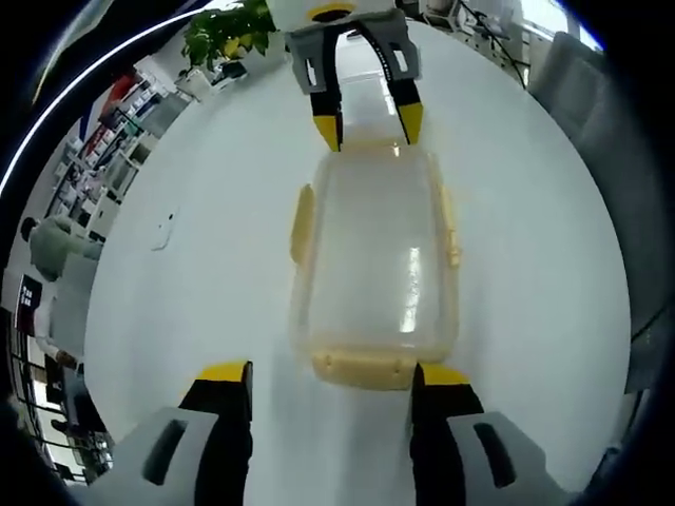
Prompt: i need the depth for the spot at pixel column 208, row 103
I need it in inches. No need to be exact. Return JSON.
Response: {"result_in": 21}

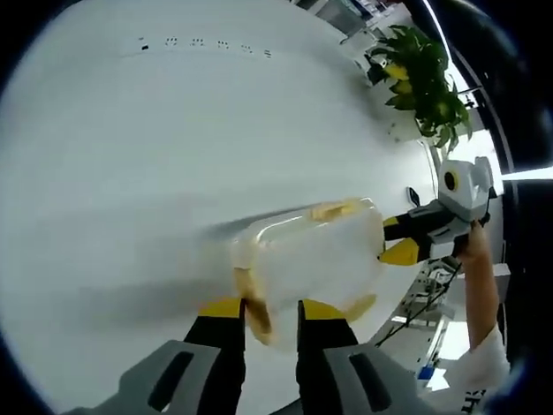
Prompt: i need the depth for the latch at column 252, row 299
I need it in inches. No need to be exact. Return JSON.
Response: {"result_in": 4}

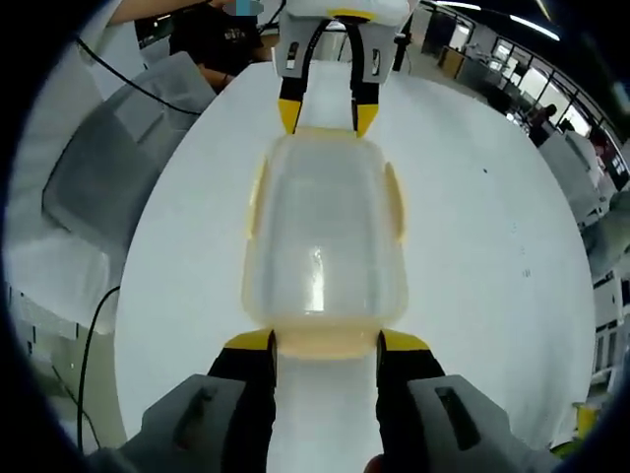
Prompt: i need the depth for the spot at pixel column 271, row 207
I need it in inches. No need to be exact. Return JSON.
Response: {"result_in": 8}

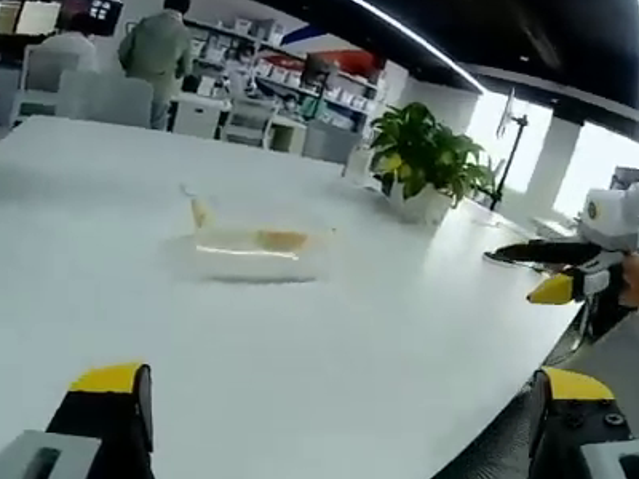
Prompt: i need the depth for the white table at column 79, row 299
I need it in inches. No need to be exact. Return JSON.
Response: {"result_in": 10}

